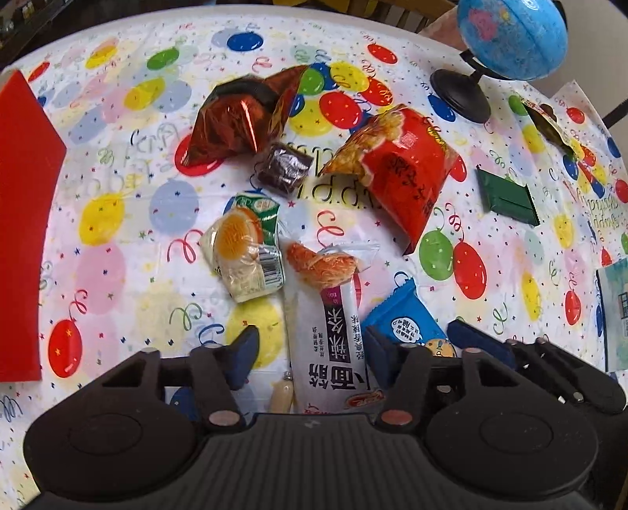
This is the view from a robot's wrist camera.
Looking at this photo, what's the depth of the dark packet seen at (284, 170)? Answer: 194 millimeters
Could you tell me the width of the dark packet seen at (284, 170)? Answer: 31 millimeters
